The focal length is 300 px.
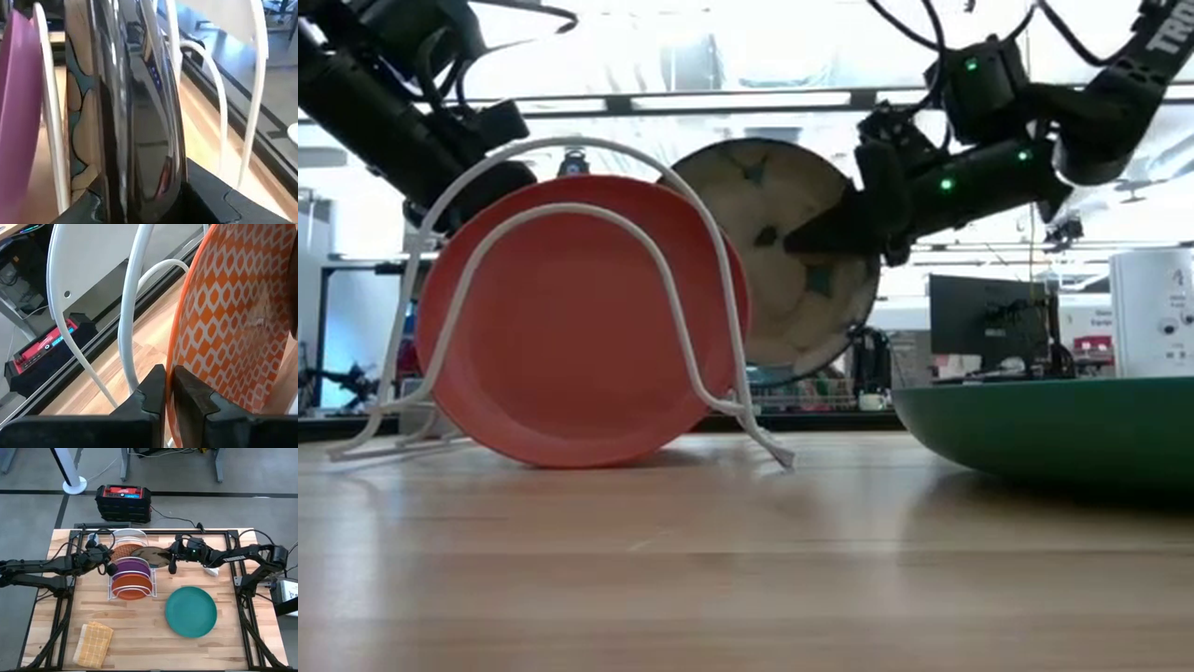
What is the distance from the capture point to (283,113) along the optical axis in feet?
6.780

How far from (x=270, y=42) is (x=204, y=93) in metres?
2.963

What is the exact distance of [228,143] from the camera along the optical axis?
0.400 metres

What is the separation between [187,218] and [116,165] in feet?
0.089

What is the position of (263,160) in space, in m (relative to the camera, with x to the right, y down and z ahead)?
(0.142, 0.060, 0.373)

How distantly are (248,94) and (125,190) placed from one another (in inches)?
91.03

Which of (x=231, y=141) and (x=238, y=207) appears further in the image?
(x=231, y=141)

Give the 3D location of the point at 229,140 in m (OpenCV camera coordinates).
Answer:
(0.108, 0.039, 0.406)

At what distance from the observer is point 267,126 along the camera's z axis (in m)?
1.911

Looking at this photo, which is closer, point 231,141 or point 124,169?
point 124,169

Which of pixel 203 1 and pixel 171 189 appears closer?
pixel 171 189

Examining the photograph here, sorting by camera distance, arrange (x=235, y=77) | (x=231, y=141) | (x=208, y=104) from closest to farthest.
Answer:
(x=231, y=141) < (x=208, y=104) < (x=235, y=77)

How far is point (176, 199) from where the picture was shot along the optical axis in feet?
0.246

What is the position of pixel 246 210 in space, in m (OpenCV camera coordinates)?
(0.021, 0.022, 0.065)

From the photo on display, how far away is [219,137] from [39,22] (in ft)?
0.956

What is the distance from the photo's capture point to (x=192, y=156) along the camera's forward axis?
36.8 cm

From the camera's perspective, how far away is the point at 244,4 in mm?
183

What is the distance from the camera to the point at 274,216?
6.4 centimetres

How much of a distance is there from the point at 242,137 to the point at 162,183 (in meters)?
0.361

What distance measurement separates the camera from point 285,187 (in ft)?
1.119

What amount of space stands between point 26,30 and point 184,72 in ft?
1.315

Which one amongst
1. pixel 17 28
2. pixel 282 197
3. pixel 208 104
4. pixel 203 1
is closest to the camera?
pixel 17 28

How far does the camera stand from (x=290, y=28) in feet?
11.126
